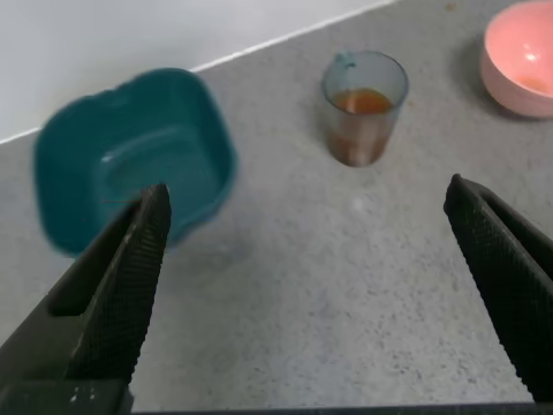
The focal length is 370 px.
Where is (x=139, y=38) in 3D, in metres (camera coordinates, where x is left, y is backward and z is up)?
(0.177, -0.481, 0.219)

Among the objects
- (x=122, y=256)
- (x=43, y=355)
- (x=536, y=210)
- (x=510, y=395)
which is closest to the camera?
(x=43, y=355)

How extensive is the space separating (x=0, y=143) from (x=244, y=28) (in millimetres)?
387

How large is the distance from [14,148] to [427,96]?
0.576 m

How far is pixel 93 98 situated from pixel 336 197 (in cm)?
31.2

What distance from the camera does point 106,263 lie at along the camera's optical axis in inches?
3.46

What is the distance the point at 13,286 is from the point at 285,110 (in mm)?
397

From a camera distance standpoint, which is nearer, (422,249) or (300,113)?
(422,249)

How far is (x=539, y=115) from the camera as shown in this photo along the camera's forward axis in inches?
16.51

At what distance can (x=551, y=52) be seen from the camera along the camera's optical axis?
1.465 ft

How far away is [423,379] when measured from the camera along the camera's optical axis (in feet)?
1.143

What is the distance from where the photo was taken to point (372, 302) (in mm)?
383

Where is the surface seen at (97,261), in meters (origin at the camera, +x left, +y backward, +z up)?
(0.042, -0.087, -0.013)

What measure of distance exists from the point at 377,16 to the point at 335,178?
28.2 centimetres

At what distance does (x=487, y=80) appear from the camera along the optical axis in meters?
0.427

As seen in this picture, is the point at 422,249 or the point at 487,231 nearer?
the point at 487,231

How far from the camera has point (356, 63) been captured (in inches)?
15.23

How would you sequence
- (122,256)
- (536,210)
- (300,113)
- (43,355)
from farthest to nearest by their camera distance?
1. (300,113)
2. (536,210)
3. (122,256)
4. (43,355)

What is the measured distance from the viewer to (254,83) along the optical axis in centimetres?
52.4

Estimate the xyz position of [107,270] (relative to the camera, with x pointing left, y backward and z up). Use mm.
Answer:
(38, -83, -14)

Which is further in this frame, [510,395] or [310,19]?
[310,19]

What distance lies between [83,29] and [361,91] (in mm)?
341

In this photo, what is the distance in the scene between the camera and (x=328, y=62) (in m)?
0.524
